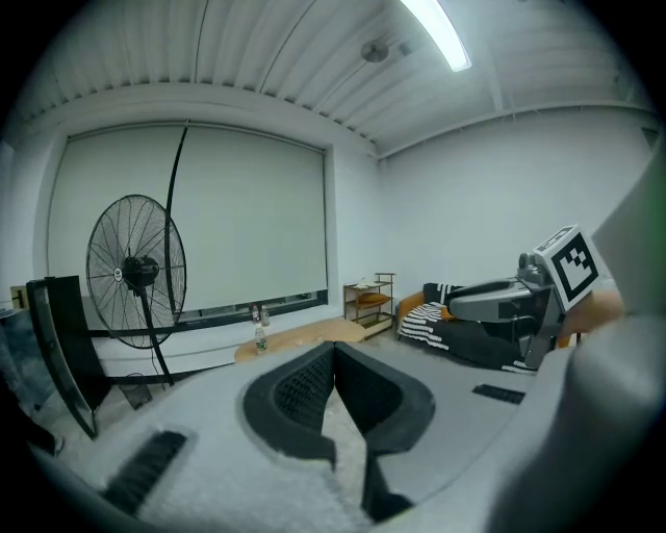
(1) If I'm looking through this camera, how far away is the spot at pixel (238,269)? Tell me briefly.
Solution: The range from the camera to the spot at pixel (238,269) is 146.9 cm.
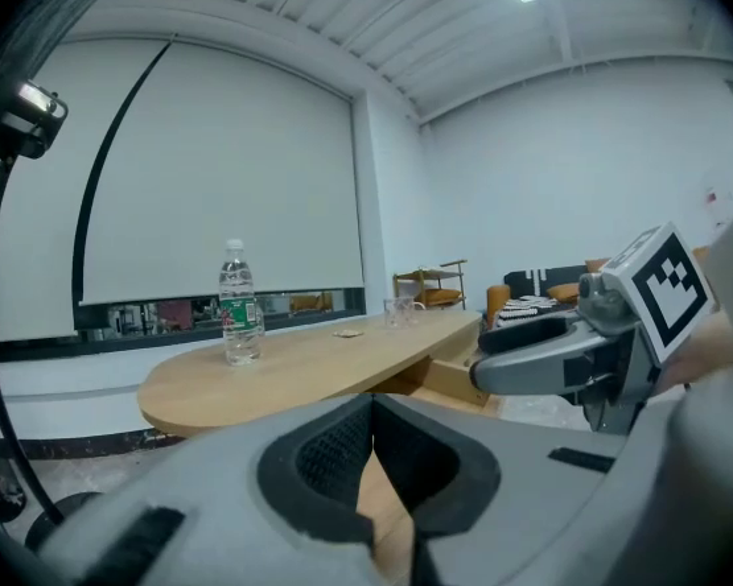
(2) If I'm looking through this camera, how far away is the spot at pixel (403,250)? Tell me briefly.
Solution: The range from the camera to the spot at pixel (403,250) is 167.3 cm.
